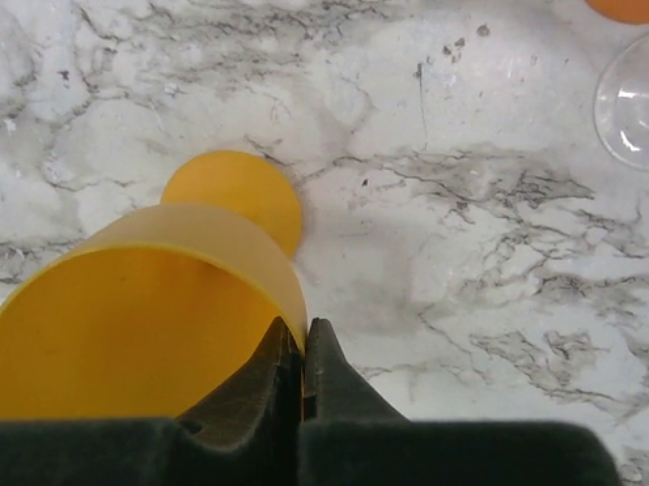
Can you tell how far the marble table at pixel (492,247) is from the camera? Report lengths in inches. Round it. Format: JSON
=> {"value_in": 11}
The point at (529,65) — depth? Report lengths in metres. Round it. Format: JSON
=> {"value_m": 0.26}
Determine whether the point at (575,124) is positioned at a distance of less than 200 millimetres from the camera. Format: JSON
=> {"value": false}
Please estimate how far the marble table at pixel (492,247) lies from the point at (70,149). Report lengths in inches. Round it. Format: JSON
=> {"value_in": 10}
